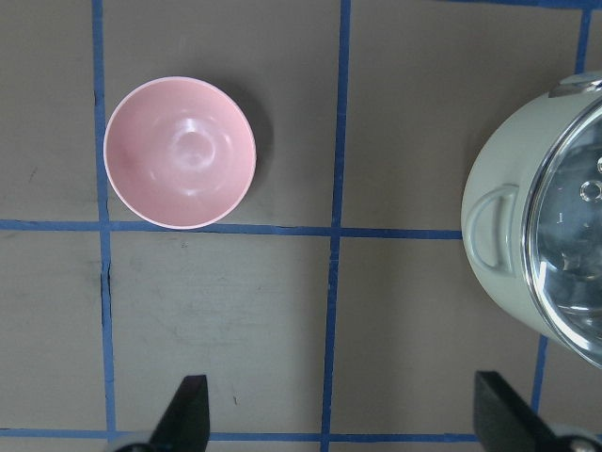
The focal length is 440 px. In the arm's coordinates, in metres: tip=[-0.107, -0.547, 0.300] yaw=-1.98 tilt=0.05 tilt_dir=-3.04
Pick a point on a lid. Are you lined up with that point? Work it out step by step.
Lid: pixel (562, 218)
Where the gripper would land: (307, 238)
Gap right in the picture ≈ 0.249 m
Gap up in the picture ≈ 0.022 m
Picture right, in the arm's axes = (cos(yaw), sin(yaw)) = (cos(-1.98), sin(-1.98)) = (-0.398, -0.917)
Picture up, in the arm's axes = (-sin(yaw), cos(yaw)) = (0.917, -0.398)
Move = gap right · picture right + gap up · picture up = 0.249 · (-0.398, -0.917) + 0.022 · (0.917, -0.398) = (-0.079, -0.237) m
Target = tip + move = (-0.107, -0.547) + (-0.079, -0.237) = (-0.186, -0.784) m
Distance to move = √((-0.079)² + (-0.237)²) = 0.250 m
Lined up (within 0.02 m)? 0.250 ≥ 0.02, so no
